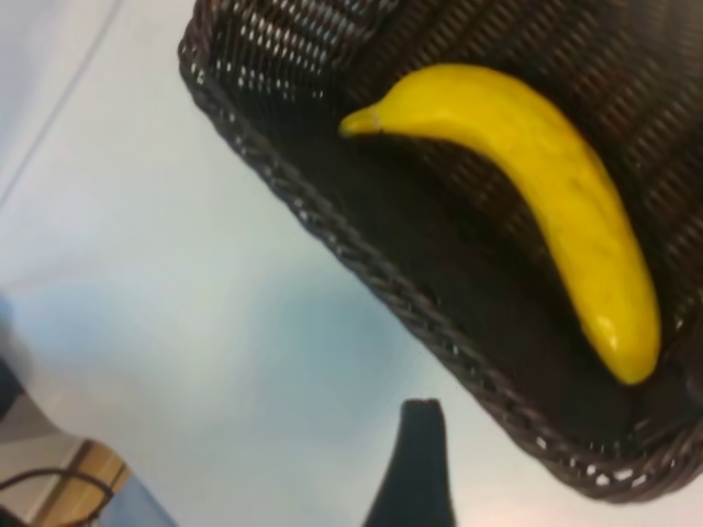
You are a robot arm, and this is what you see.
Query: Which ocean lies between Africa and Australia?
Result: The Indian Ocean
Query: depth of point (612,59)
I need it in mm.
Result: 272 mm
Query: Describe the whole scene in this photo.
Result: A yellow banana lies in a dark brown woven basket on a pale, smooth surface. A blurry dark shape, probably part of the gripper, pokes in at the bottom edge. In the lower left corner, past the edge of the surface, there is a dark cable and something tan.
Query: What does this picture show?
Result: It shows a yellow banana in a dark woven basket on a pale surface.
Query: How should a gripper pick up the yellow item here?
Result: Gently, around its middle
